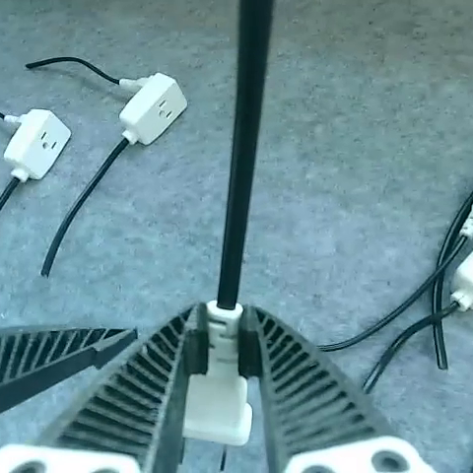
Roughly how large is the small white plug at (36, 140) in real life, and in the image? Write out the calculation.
True size ~ 5.6 cm
Edge pixels: (14, 176), (53, 114)
Apparent size = sqrt((53 - 14)**2 + (176 - 114)**2) = 73 px
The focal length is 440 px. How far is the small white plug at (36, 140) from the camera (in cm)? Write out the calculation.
Distance = focal length * true size / apparent size = 440 * 5.6 / 73 = 33.8 cm
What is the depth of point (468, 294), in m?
0.22
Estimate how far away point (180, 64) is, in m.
0.38
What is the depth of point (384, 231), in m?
0.27
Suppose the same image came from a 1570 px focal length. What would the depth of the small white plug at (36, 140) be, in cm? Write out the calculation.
Distance = focal length * true size / apparent size = 1570 * 5.6 / 73 = 120.4 cm
